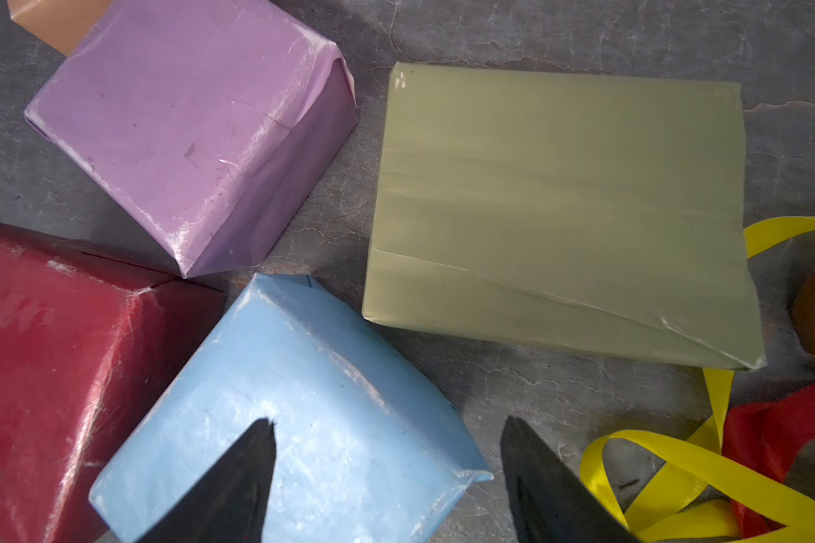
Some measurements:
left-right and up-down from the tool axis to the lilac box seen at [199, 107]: left 0.099 m / up 0.075 m
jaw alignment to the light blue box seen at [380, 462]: left 0.003 m / down 0.047 m
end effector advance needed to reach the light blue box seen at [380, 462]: 0.025 m
